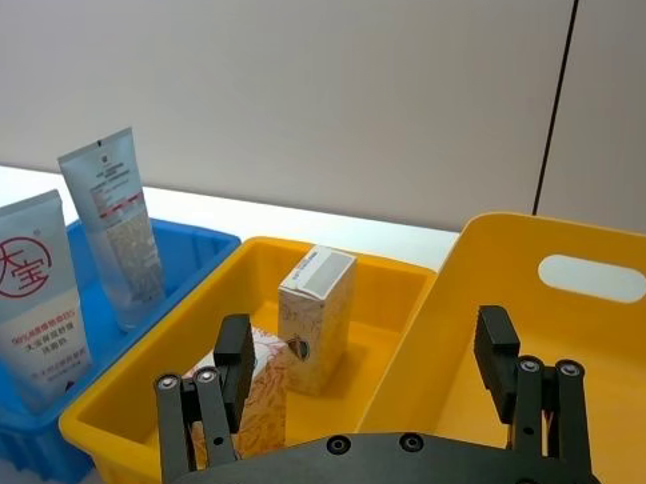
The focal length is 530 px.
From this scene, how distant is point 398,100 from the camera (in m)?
0.571

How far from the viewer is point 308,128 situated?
2.056 feet

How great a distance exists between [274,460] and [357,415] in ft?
0.941

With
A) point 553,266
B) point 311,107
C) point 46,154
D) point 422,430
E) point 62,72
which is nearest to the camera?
point 422,430

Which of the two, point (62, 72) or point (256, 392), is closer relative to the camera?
point (256, 392)

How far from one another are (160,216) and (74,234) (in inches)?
6.41

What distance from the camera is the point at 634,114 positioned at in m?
0.491

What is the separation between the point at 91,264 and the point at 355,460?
0.502 m

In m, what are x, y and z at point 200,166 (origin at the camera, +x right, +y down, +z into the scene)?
(-0.162, -0.101, 0.711)

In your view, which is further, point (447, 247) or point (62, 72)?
point (62, 72)

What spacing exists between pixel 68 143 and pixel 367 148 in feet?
1.468

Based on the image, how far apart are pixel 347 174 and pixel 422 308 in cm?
34.4

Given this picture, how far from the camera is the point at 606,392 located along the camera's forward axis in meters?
0.399

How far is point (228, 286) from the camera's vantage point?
0.455m

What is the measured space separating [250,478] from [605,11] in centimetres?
50.7

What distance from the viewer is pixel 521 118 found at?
21.00 inches

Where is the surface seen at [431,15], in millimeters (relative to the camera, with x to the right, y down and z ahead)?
(107, -222, 517)

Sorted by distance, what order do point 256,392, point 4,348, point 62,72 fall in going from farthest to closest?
point 62,72, point 4,348, point 256,392

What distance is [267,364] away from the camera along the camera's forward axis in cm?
29.5

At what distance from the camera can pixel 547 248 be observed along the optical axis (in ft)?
1.353

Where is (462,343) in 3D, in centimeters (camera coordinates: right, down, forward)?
(11.9, 8.6, 43.8)

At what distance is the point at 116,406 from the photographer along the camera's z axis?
343 millimetres

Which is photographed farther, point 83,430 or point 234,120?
point 234,120
